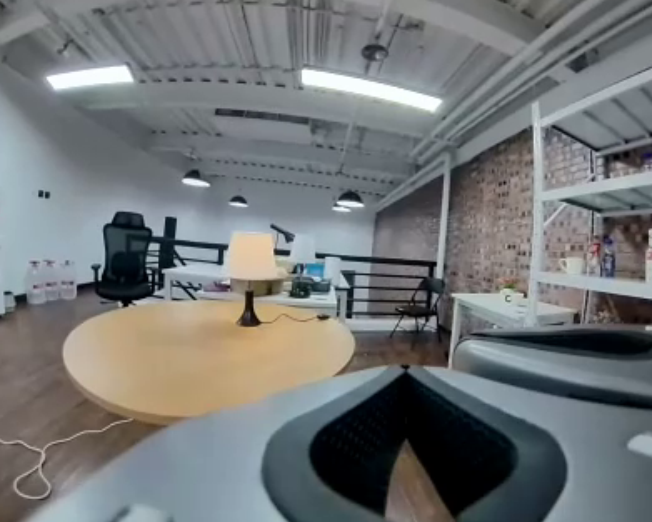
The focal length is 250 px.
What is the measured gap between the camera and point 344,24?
5.449 ft

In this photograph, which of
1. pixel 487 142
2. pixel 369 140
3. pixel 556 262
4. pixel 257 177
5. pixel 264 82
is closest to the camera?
pixel 556 262

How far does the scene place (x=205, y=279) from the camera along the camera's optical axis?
71.45 inches

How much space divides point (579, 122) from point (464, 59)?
1.498 metres

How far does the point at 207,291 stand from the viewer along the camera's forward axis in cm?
147.5

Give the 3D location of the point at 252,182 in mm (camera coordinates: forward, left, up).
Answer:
(5613, 1681, 1707)

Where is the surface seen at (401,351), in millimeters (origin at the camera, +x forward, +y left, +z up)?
(2624, -784, -1011)

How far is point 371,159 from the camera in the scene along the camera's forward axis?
4.592 metres

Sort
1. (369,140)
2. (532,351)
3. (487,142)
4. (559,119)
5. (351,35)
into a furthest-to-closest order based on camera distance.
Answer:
(369,140) → (487,142) → (351,35) → (559,119) → (532,351)

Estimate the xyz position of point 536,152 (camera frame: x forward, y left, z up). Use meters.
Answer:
(0.938, -1.070, 0.576)

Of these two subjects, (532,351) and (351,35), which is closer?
(532,351)

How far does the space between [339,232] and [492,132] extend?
397.1 cm

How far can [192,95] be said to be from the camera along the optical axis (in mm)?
2826

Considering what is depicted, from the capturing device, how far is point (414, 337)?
3.008 meters

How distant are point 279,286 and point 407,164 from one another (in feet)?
13.404

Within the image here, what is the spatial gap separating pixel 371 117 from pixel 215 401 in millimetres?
3242

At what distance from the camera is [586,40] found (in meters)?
0.723

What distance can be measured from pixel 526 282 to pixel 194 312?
2.322 m

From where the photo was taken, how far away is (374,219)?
5.732 metres

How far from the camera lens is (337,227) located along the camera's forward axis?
18.800 feet

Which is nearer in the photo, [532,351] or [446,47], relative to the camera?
[532,351]

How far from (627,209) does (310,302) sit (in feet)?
6.429

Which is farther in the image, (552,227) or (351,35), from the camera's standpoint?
(351,35)
